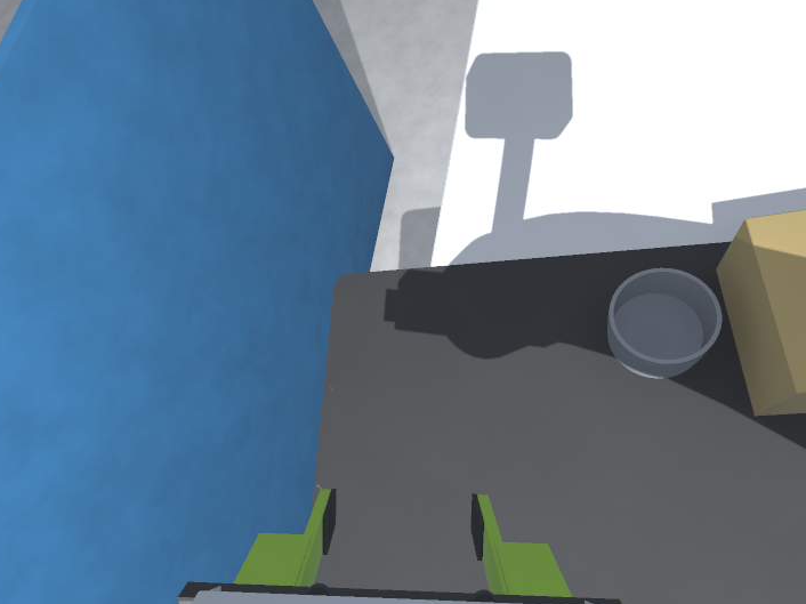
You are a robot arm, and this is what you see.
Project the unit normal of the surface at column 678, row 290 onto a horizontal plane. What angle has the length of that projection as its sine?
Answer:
approx. 88 deg
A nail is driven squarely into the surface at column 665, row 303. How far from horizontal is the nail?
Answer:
approx. 90 deg
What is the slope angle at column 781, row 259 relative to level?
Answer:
approx. 0 deg
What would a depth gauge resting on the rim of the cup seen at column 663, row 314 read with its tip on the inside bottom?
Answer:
approx. 0.03 metres
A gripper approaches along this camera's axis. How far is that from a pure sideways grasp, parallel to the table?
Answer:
approx. 63 deg
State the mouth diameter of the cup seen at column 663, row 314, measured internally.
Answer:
approx. 0.05 metres
